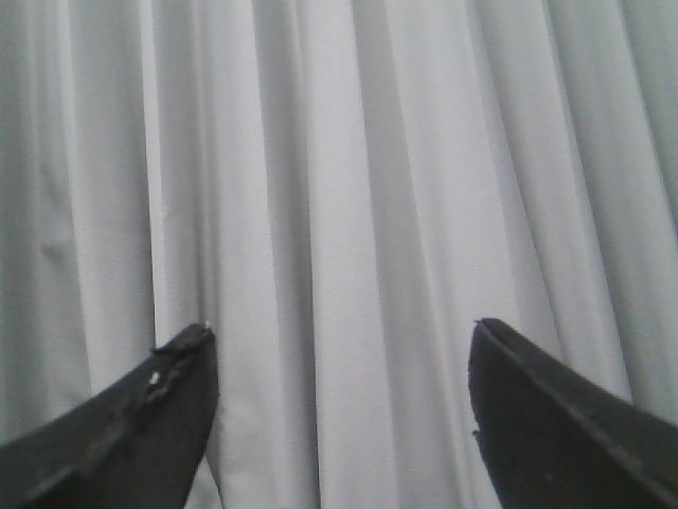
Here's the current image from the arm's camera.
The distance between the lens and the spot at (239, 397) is 598 millimetres.
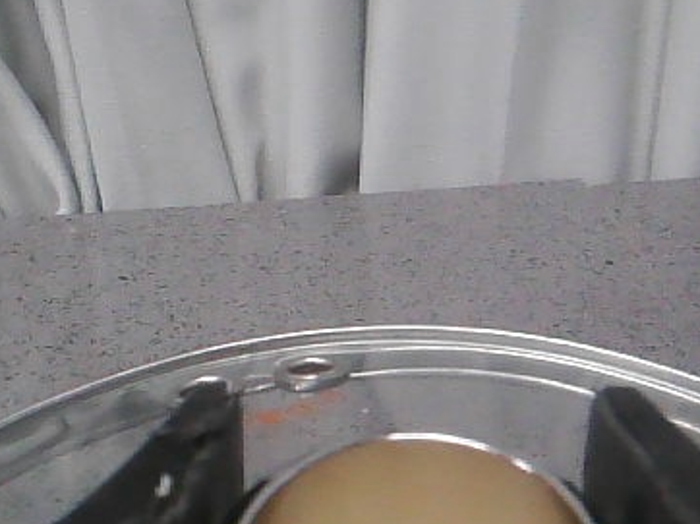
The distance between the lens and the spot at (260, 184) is 583 millimetres.
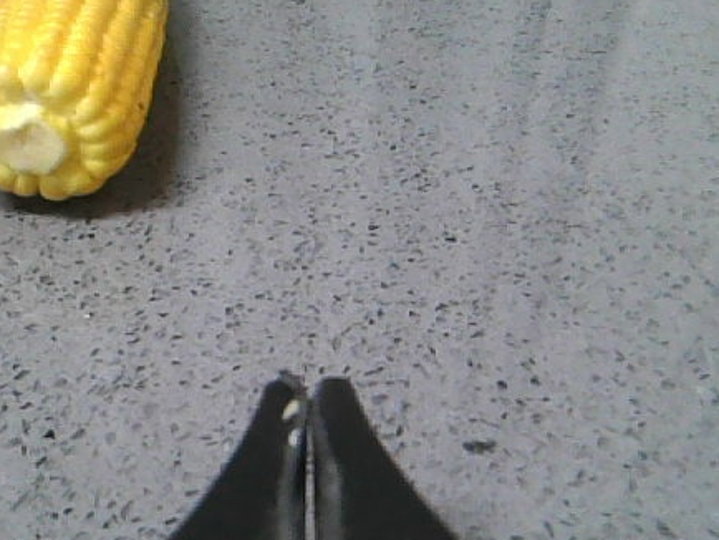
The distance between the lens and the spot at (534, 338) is 192 millimetres.
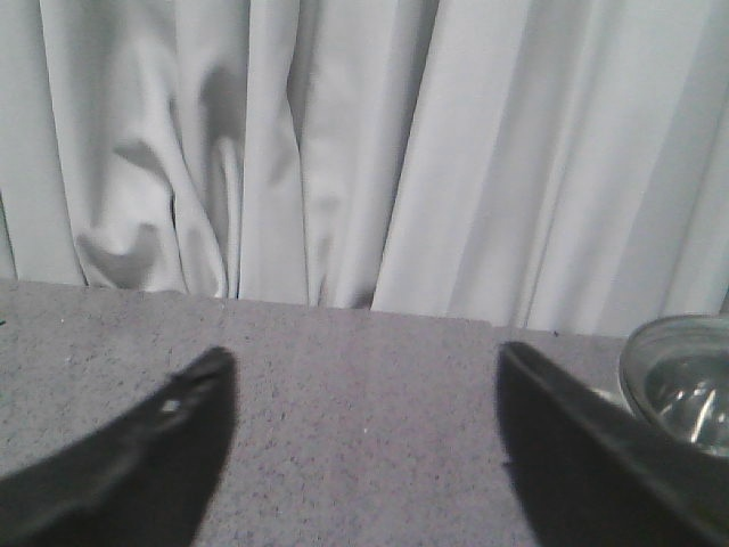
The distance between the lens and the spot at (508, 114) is 554 millimetres.
